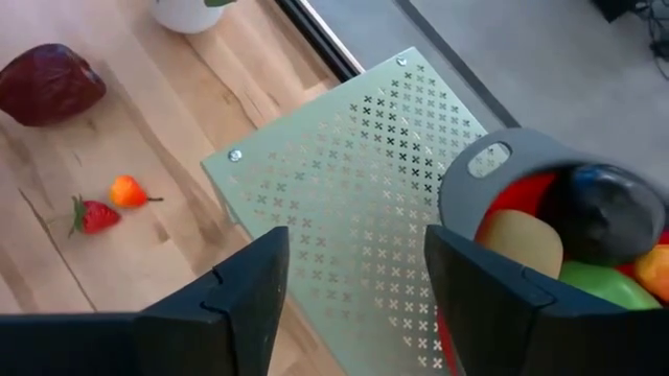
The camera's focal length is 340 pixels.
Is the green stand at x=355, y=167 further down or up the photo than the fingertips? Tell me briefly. In the photo, the green stand at x=355, y=167 appears further up.
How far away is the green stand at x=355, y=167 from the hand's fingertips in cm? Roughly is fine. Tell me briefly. About 16 cm straight-line.
